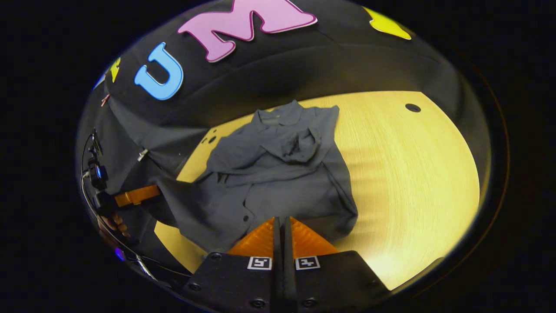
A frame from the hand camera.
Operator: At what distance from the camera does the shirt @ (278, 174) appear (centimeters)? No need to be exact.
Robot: Roughly 28 cm from the viewpoint.
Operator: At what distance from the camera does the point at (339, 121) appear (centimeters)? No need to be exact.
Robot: Roughly 34 cm from the viewpoint.
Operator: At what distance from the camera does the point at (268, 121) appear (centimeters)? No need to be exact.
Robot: Roughly 49 cm from the viewpoint.
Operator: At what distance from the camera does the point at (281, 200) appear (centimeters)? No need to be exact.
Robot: Roughly 25 cm from the viewpoint.
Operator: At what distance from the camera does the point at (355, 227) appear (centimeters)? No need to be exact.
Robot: Roughly 17 cm from the viewpoint.
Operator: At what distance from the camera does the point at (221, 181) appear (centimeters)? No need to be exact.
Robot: Roughly 36 cm from the viewpoint.
